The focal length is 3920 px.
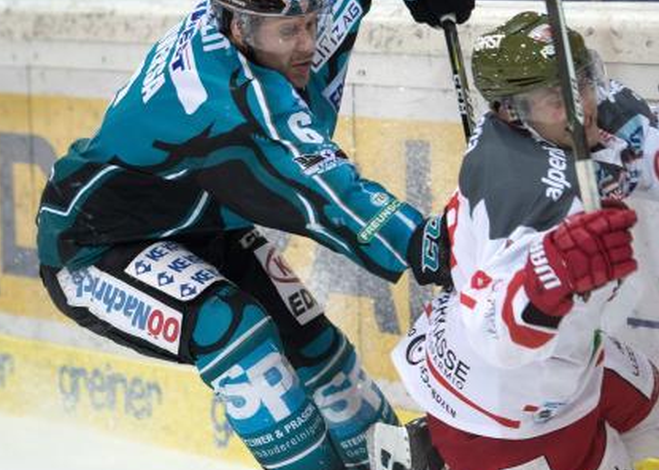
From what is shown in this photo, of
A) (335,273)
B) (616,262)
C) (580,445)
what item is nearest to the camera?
(616,262)

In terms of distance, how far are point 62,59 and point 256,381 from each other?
3.70 m

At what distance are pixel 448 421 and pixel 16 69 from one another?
15.1 feet

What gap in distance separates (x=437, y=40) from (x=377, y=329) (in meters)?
0.92

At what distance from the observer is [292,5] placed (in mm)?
7587

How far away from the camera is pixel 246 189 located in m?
7.57

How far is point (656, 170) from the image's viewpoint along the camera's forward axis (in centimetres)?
727

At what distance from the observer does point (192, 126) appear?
7.64m

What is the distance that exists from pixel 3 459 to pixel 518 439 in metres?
3.76

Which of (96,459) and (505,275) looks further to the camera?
(96,459)

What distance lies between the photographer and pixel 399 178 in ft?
31.7

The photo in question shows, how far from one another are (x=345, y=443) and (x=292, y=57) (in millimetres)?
1266

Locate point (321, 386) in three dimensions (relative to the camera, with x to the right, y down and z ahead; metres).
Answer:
(-0.02, 0.33, 8.60)

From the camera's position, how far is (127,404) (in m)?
11.2

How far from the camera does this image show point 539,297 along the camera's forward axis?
6.24 m

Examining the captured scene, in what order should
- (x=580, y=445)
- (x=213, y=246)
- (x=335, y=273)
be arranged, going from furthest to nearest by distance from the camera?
1. (x=335, y=273)
2. (x=213, y=246)
3. (x=580, y=445)

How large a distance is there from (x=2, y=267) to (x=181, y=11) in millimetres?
1623

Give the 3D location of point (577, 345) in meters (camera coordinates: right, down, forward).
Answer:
(0.43, 0.19, 6.80)

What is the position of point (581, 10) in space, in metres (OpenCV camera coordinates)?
(0.56, -0.50, 8.64)

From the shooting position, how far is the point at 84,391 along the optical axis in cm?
1143

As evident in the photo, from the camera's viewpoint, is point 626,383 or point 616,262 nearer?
point 616,262

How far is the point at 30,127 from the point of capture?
11.7 meters
